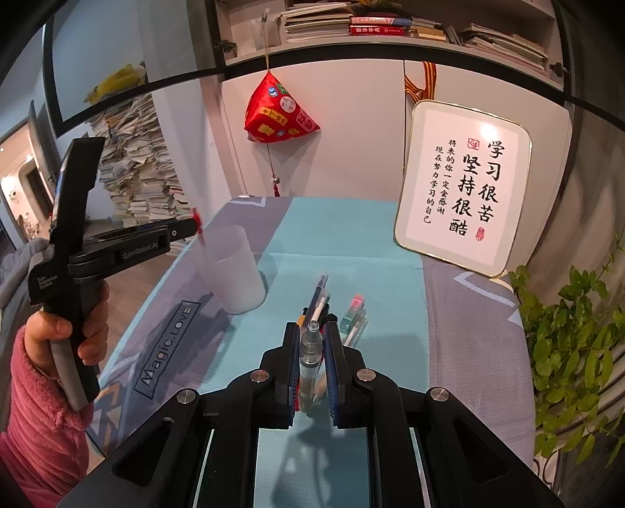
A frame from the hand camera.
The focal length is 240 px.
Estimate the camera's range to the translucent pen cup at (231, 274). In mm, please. 265 millimeters.
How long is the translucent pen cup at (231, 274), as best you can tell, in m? 0.116 meters.
